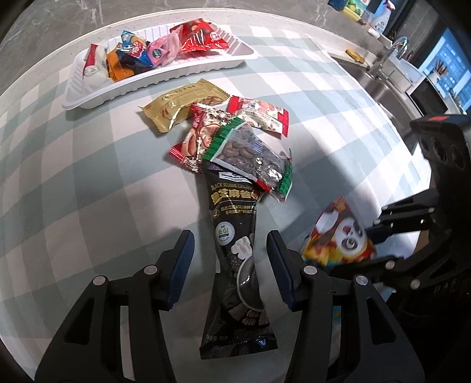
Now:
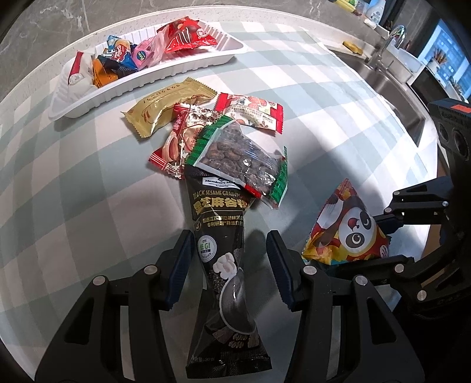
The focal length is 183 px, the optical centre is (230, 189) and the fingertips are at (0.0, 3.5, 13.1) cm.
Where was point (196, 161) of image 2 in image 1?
[213, 157]
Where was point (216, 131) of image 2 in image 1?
[231, 131]
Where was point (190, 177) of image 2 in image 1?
[208, 171]
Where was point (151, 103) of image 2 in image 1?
[169, 100]
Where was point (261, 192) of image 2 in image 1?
[270, 187]
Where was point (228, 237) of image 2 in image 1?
[243, 223]
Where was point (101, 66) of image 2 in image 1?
[117, 60]
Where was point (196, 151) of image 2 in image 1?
[213, 148]
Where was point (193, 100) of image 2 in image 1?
[208, 101]
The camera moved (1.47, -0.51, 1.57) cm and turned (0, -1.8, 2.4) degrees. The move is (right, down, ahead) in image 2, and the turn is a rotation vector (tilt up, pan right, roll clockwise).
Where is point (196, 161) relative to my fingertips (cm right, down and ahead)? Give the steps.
Same point in image 1: (213, 157)
Lens distortion: small
Corrected for the turn = (213, 157) rotated by (0, 1.8, -2.4) degrees = (217, 158)
Shift in x = 217 - 196 = 21 px
Pixels from centre = 217 - 230 = -13 px
Depth = (focal length * move right - pixels from centre * move ahead) / shift = (183 * 1.47 - (-13) * 1.57) / 21 = (269.01 - (-20.41)) / 21 = 289.42 / 21 = 13.8 cm
Right of the camera = (x - centre x) * depth / focal length = (196 - 230) * 13.8 / 183 = -2.6 cm
Down from the camera = (y - centre y) * depth / focal length = (161 - 189) * 13.8 / 183 = -2.1 cm
From the fingertips = (right, down, depth) - fingertips = (-2.6, -2.1, 13.8) - (0.0, 3.5, 13.1) = (-2.6, -5.6, 0.7) cm
Between the fingers? no
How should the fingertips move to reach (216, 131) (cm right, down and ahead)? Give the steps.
Same point in image 1: (231, 131)
Lens distortion: small
Corrected for the turn = (231, 131) rotated by (0, 1.8, -2.4) degrees = (234, 131)
Shift in x = 234 - 216 = 18 px
Pixels from centre = 234 - 230 = 4 px
Depth = (focal length * move right - pixels from centre * move ahead) / shift = (183 * 1.47 - 4 * 1.57) / 18 = (269.01 - 6.28) / 18 = 262.73 / 18 = 14.6 cm
Right of the camera ≈ -1.2 cm
Down from the camera ≈ -4.8 cm
From the fingertips = (right, down, depth) - fingertips = (-1.2, -4.8, 14.6) - (0.0, 3.5, 13.1) = (-1.2, -8.3, 1.5) cm
Between the fingers? no
